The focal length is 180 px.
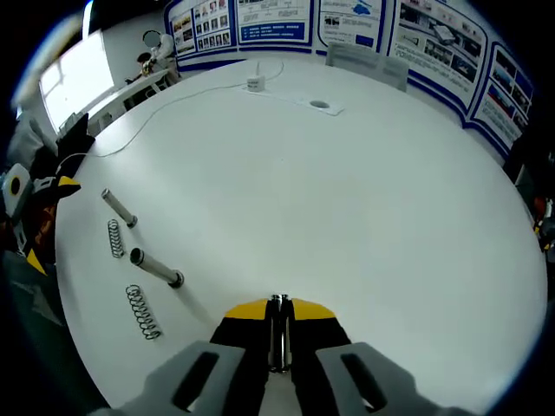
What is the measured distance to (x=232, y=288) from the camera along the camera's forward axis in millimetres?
135

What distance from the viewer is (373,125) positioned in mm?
290

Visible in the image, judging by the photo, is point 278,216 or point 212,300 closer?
point 212,300

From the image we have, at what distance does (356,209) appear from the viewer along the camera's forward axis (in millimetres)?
178

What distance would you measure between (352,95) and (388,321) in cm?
49.7

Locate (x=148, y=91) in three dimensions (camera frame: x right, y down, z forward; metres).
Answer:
(-1.567, -1.452, 1.364)

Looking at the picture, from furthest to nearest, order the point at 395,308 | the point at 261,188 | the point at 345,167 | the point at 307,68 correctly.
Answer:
the point at 307,68 > the point at 345,167 > the point at 261,188 > the point at 395,308

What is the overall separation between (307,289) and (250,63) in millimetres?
972

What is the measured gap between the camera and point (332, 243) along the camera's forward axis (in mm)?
158

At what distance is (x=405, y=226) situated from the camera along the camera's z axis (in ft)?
0.545

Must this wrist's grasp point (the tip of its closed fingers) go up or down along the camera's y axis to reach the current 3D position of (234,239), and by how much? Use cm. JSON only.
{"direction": "up", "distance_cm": 3.8}

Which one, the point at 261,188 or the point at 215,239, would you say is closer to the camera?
the point at 215,239

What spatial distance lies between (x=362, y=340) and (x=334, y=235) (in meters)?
0.098

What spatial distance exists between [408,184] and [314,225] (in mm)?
154

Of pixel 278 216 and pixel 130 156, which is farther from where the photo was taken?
pixel 130 156

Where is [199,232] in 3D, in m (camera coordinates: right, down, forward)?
(-0.079, 0.018, 0.163)

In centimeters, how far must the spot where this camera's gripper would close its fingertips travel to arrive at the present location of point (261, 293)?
2.1

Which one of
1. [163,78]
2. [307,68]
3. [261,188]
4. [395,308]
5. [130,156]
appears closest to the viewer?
[395,308]

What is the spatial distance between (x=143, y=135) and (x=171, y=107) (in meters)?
0.134

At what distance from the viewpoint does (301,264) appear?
0.147 metres

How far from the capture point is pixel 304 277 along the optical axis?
0.462 feet

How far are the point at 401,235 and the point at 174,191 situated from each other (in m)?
0.261

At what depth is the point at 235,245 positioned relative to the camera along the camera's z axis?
15.7cm

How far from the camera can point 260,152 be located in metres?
0.229

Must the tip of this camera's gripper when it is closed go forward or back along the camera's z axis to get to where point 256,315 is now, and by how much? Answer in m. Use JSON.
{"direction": "back", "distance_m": 0.039}

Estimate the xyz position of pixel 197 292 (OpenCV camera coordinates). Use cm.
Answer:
(-7.0, 6.6, 13.1)

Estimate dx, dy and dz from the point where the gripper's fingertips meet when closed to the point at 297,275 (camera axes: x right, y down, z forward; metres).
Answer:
(0.009, -0.012, 0.017)
